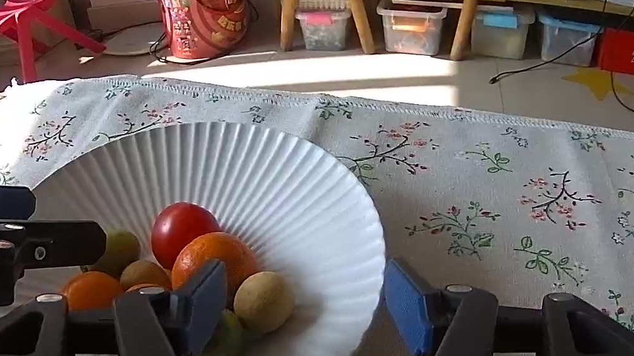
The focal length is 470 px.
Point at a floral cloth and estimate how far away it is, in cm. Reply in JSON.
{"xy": [591, 210], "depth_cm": 25.6}
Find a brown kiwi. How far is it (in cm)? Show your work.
Position in the image: (264, 301)
Opposite edges: (250, 276), (276, 331)
Size in the image = sqrt((276 - 250)^2 + (331 - 276)^2) = 61 px
Physical size ≈ 2.6 cm
Distance from the camera = focal length * physical size / size in the image = 470 * 2.6 / 61 = 20.0 cm
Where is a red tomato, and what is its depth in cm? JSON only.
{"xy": [184, 230], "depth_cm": 22.8}
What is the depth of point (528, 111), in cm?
92.0
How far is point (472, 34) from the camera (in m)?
1.085
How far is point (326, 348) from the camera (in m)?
0.170
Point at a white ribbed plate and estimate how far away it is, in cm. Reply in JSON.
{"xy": [283, 186], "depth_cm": 25.7}
